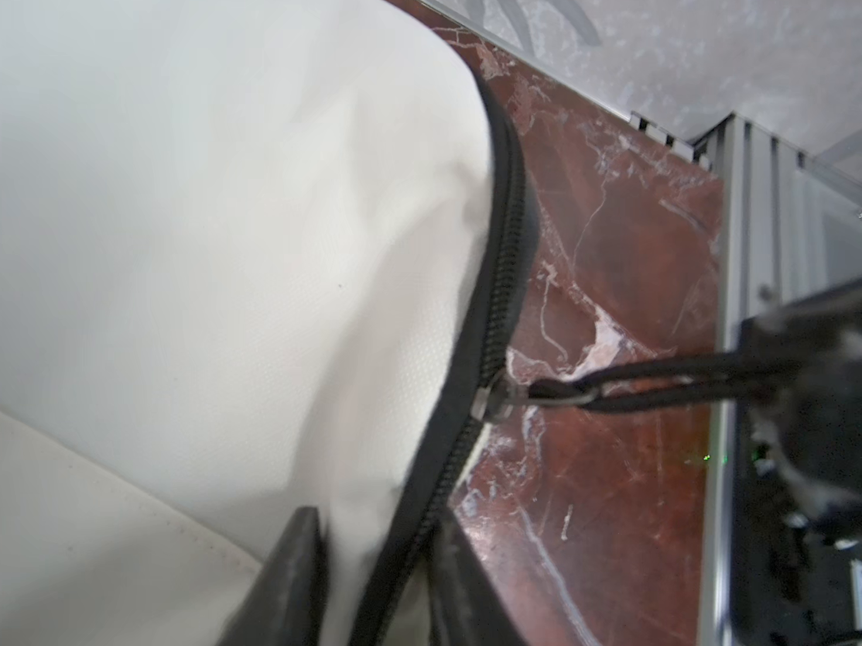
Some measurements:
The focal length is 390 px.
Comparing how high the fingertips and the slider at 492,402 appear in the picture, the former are lower.
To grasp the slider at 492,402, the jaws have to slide right.
